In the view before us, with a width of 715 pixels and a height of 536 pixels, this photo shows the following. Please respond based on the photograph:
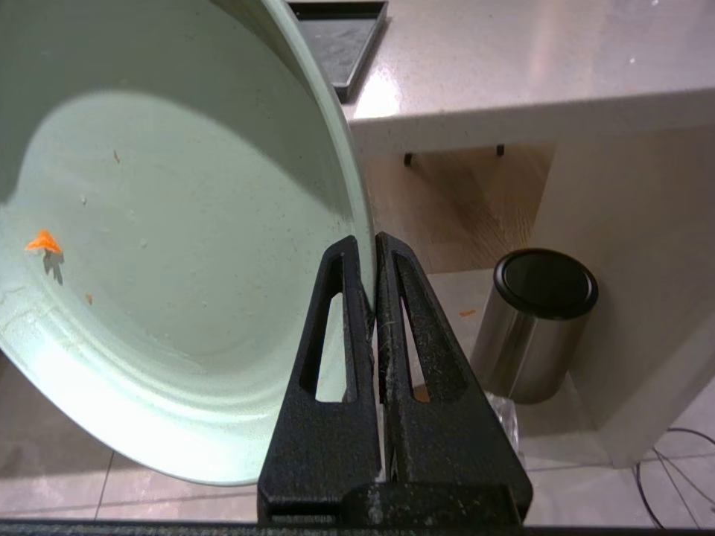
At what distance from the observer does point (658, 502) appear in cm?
98.4

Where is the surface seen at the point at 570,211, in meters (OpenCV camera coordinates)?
(0.481, -0.129, 1.125)

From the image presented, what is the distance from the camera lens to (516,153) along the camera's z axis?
1928 millimetres

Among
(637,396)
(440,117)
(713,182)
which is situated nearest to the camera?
(440,117)

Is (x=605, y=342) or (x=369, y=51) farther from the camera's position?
(x=605, y=342)

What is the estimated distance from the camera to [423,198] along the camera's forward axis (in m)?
1.736

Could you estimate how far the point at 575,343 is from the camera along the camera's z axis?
103.0cm

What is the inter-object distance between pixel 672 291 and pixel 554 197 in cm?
44.4

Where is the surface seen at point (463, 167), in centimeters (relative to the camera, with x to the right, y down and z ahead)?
(39.9, -38.3, 186.8)

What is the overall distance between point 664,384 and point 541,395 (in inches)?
12.19

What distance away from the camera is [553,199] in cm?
120.8

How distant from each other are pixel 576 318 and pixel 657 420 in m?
0.223

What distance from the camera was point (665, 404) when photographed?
0.863m

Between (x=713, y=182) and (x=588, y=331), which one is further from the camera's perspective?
(x=588, y=331)

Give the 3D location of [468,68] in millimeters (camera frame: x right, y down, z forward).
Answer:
(106, -195, 475)

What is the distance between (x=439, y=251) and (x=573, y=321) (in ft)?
2.082

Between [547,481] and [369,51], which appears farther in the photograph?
[547,481]

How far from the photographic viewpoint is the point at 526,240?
1581 millimetres

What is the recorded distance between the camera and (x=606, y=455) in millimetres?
1052

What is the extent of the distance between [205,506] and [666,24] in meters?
1.100

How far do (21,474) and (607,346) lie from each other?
51.52 inches

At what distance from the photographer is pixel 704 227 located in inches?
28.73

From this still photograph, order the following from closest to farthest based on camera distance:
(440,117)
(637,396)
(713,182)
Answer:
(440,117)
(713,182)
(637,396)
